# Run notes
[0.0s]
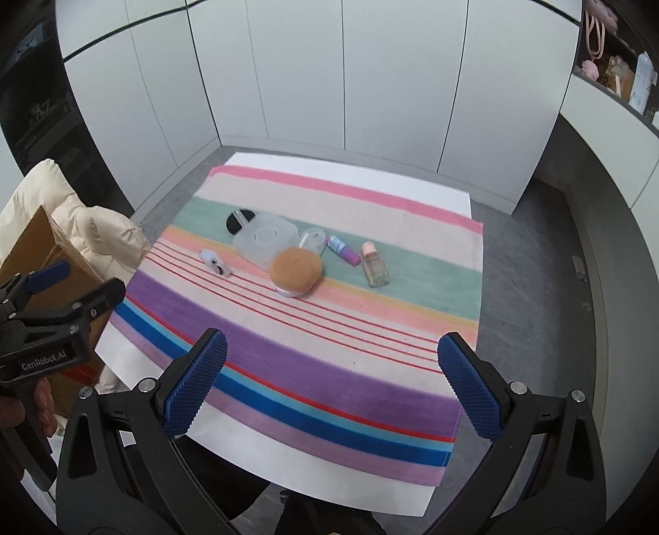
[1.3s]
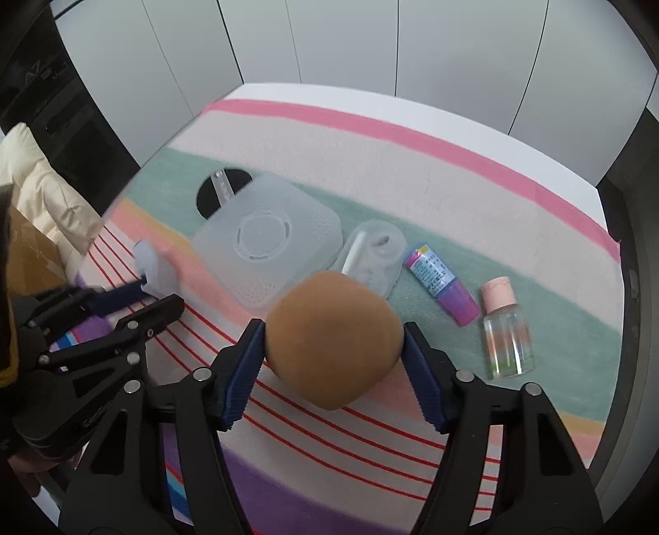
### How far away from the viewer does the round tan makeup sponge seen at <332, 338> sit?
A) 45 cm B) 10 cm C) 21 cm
B)

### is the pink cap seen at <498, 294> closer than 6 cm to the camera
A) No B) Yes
A)

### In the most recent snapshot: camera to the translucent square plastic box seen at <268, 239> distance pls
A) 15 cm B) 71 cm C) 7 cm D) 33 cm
A)

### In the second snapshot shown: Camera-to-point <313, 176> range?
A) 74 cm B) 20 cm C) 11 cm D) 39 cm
B)

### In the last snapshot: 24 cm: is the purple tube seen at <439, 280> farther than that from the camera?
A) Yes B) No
B)

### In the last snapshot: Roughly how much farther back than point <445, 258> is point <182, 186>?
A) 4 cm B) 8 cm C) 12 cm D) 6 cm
D)

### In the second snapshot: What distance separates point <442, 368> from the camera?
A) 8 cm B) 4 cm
A)

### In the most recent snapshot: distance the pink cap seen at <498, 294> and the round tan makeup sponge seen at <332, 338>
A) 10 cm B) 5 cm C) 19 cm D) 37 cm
A)

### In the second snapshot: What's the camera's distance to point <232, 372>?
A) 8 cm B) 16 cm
A)

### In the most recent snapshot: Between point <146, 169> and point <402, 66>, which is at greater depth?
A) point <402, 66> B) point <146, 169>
A)

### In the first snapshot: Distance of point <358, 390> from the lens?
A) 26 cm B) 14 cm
A)

